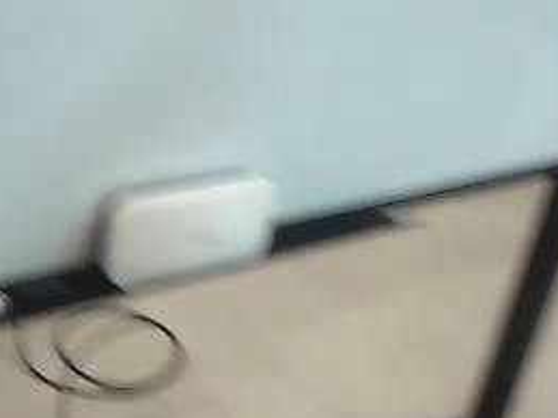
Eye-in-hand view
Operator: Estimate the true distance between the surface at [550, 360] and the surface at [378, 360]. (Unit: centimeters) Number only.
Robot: 37
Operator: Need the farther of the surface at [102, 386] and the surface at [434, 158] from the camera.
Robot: surface at [102, 386]
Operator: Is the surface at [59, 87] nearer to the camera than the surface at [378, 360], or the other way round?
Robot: surface at [59, 87]
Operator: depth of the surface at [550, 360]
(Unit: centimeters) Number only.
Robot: 197
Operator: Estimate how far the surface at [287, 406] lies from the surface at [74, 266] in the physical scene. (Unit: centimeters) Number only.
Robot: 111
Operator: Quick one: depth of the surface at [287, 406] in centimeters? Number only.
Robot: 166
